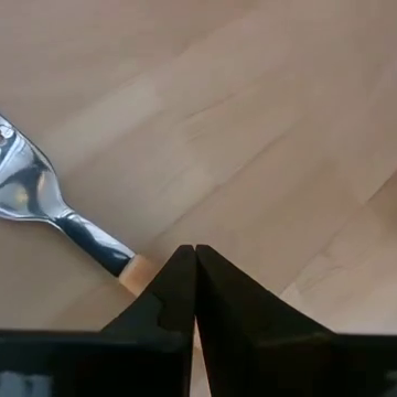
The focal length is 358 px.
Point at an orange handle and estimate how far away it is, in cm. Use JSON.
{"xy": [134, 268], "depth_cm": 10.1}
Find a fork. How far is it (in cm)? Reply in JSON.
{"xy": [11, 181], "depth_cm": 9.0}
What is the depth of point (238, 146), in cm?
11.5
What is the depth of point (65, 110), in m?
0.097
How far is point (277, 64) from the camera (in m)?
0.121
